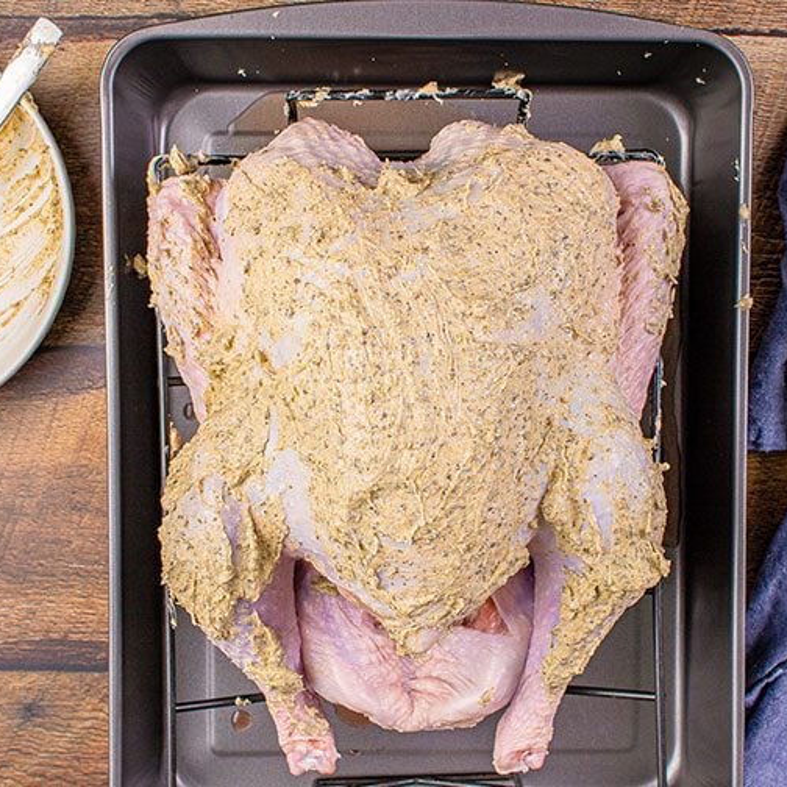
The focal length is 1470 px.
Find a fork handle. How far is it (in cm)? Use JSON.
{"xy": [3, 100], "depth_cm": 79.3}
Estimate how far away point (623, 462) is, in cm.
69.2
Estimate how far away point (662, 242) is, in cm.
75.3
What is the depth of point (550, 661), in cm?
74.4
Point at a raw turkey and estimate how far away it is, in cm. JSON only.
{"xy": [416, 423], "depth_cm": 66.4}
